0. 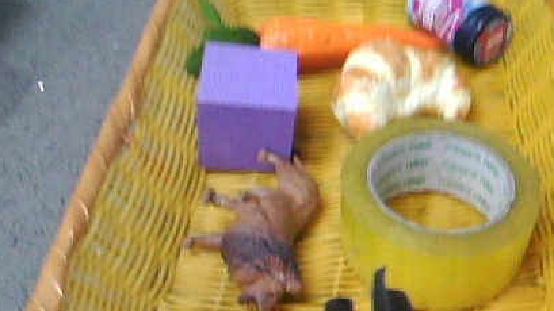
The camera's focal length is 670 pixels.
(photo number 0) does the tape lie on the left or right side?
right
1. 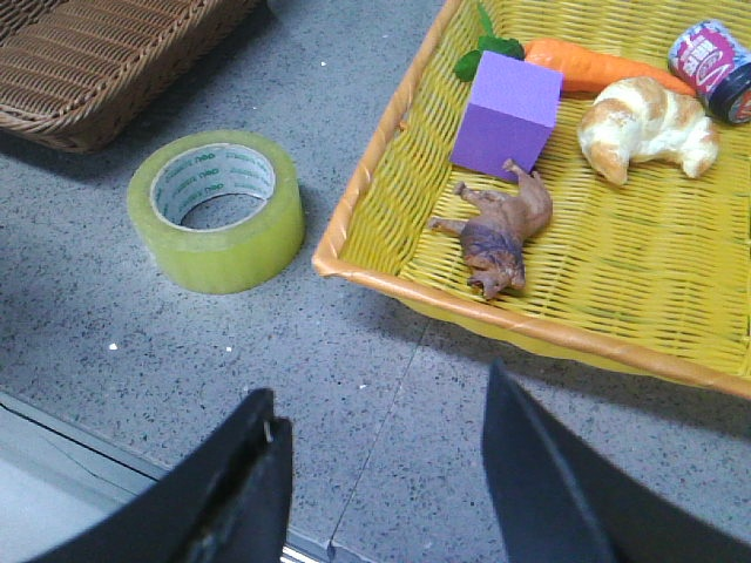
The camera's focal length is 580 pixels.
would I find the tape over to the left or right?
left
